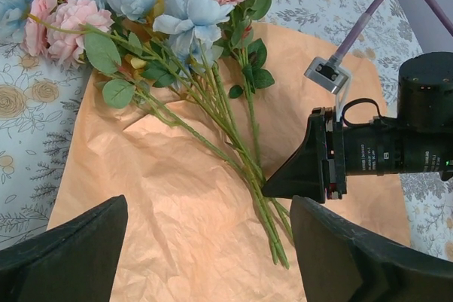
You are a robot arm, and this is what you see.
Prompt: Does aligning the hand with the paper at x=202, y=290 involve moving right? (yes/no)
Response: No

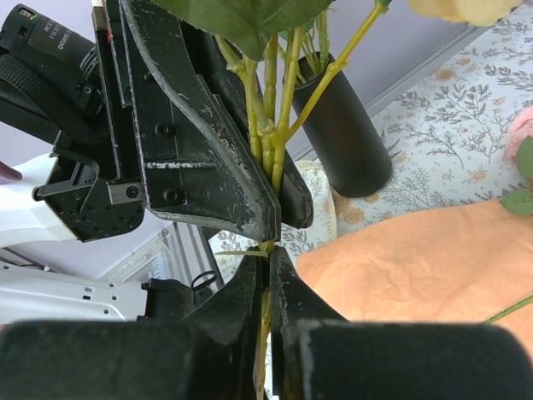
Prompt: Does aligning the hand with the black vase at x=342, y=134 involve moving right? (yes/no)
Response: Yes

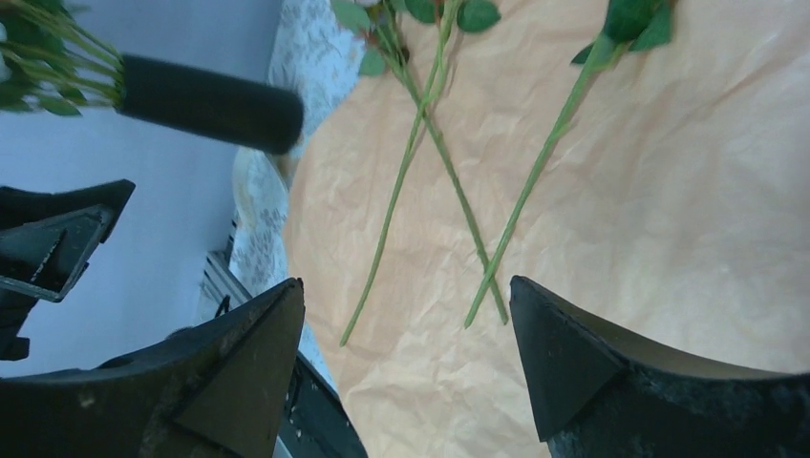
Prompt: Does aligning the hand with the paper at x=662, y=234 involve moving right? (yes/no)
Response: Yes

